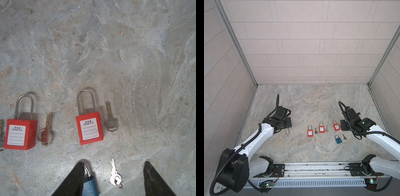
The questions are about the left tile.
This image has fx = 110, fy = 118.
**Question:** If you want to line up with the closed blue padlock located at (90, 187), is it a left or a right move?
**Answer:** left

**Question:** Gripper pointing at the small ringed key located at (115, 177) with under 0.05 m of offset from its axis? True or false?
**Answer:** false

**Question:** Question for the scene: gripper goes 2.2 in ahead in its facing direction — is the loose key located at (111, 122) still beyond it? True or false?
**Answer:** true

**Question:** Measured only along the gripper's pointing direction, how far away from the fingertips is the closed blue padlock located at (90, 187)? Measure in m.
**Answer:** 0.045 m

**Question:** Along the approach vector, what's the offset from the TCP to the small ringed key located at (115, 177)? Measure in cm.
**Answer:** 6.1 cm

